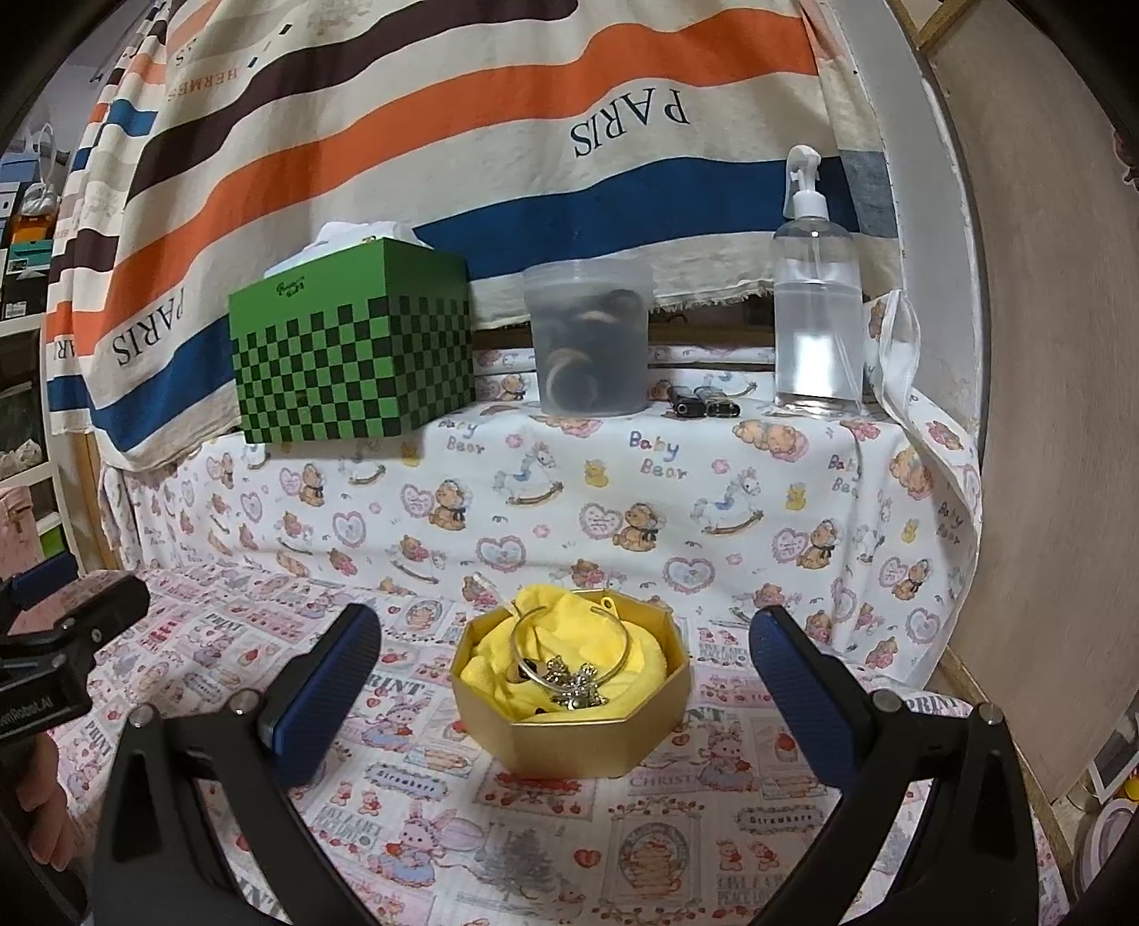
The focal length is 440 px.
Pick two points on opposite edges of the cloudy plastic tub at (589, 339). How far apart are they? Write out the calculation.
Physical span ≈ 7.9 cm
Edge pixels: (532, 343), (648, 333)
Apparent span = √((648 - 532)² + (343 - 333)²) = 116 px
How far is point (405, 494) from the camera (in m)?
0.302
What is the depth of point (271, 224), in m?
0.296
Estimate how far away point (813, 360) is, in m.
0.275
